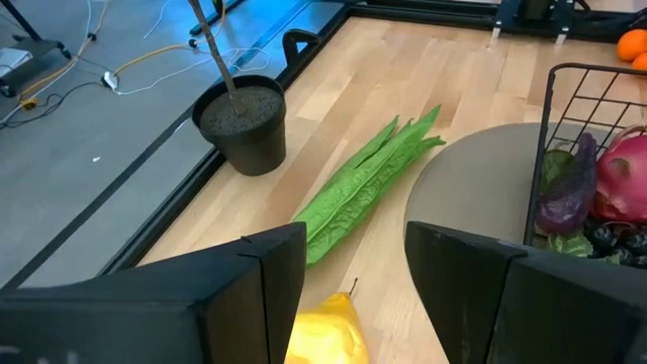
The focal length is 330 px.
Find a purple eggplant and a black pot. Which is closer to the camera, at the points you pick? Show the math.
Purple eggplant: at (567, 197), depth ≈ 31.3 cm
Black pot: at (253, 148), depth ≈ 44.8 cm
Compare the depths: 31.3 < 44.8
Answer: purple eggplant
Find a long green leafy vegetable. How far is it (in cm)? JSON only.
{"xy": [351, 192], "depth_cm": 39.3}
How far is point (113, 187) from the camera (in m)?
1.76
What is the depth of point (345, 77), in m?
0.70
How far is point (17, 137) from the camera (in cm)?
213.9
